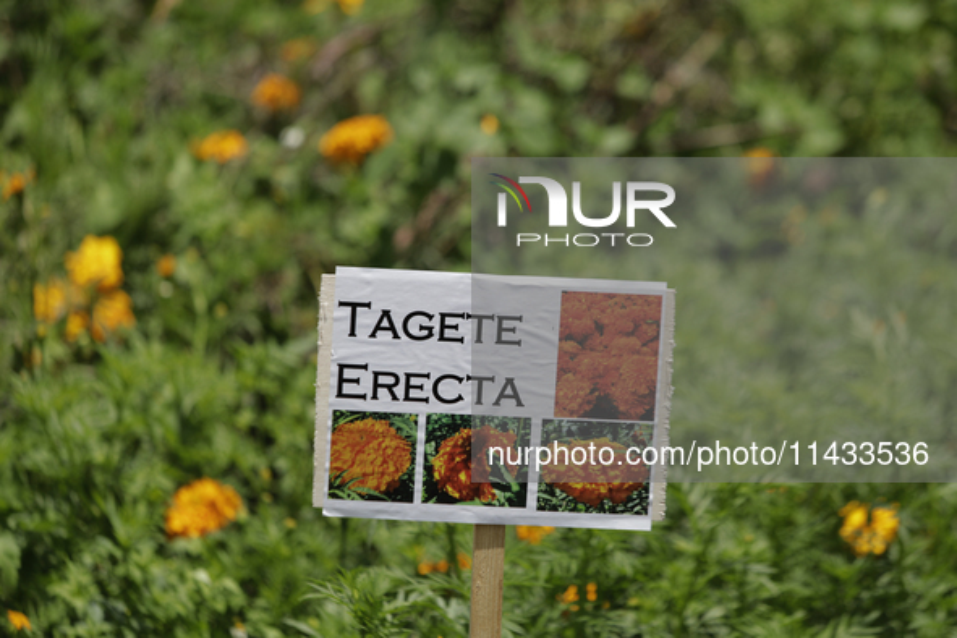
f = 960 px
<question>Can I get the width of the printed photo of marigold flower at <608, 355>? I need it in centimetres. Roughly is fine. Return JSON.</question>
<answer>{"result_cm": 8}</answer>
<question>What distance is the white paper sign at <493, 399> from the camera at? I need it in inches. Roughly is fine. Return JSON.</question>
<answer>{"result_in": 32}</answer>
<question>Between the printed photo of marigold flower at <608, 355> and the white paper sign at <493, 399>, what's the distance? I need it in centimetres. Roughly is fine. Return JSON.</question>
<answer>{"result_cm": 10}</answer>
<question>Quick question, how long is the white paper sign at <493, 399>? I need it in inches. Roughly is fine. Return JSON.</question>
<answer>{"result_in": 12}</answer>
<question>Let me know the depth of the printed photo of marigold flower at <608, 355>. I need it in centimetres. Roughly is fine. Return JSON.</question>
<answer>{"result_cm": 81}</answer>
